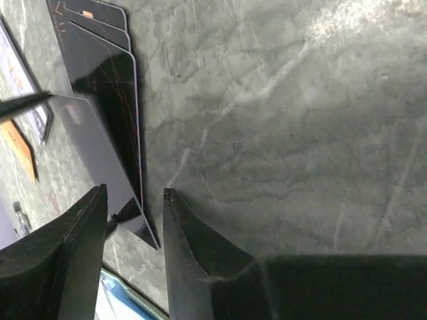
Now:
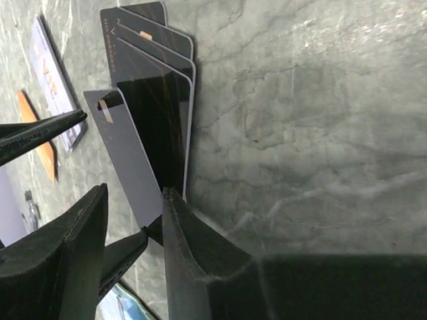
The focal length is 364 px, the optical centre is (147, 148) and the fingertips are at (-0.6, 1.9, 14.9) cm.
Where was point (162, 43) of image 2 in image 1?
[101, 19]
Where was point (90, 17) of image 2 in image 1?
[39, 2]
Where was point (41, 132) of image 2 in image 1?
[9, 104]
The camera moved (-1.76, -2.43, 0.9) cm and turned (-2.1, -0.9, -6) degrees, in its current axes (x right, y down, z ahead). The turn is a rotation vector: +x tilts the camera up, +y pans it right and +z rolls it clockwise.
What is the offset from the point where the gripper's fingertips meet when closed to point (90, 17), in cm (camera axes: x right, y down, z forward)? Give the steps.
Match in image 1: (39, 2)
Lens distortion: small
With the camera's turn undone = (39, 2) rotated by (2.1, 0.9, 6) degrees = (60, -23)
Shift in y = -23 - 17 = -40 px
Pixels from centre = -23 - 148 = -171 px
Depth = (focal length * move down - pixels from centre * move ahead) / shift = (364 * (-2.43) - (-171) * 0.9) / (-40) = (-884.52 - (-153.9)) / (-40) = -730.62 / (-40) = 18.3 cm
Right of the camera = (x - centre x) * depth / focal length = (90 - 147) * 18.3 / 364 = -2.9 cm
Down from the camera = (y - centre y) * depth / focal length = (17 - 148) * 18.3 / 364 = -6.6 cm
From the fingertips = (right, down, depth) - fingertips = (-2.9, -6.6, 18.3) - (-0.6, 1.9, 14.9) = (-2.3, -8.5, 3.4) cm
Between the fingers? no
